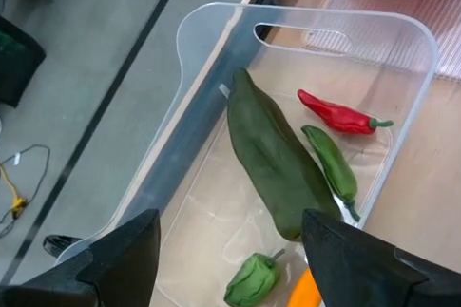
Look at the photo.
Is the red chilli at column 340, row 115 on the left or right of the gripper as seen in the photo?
Right!
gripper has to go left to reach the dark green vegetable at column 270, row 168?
no
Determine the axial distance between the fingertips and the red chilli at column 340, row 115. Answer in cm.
About 10 centimeters.
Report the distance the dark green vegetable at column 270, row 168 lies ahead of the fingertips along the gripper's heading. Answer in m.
0.08 meters along the approach axis.
